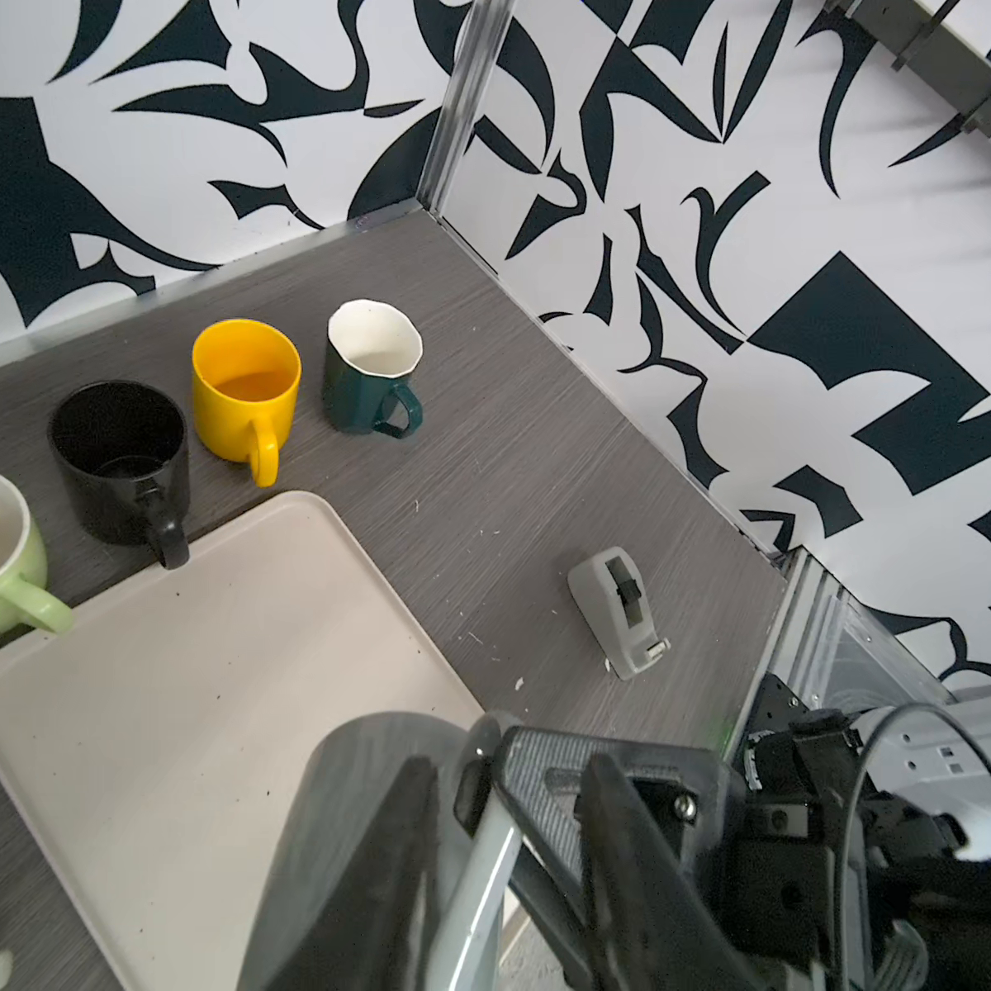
1. Moving the handle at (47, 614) the least distance sideways to touch a side border, which border, left or right, would it touch? Return JSON.
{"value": "left"}
2. Of right or left, which half of the picture contains the black mug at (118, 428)? Return JSON.
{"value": "left"}
3. Gripper shoves the black mug sideways, camera view: which way does it go, right or left? Return JSON.
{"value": "left"}
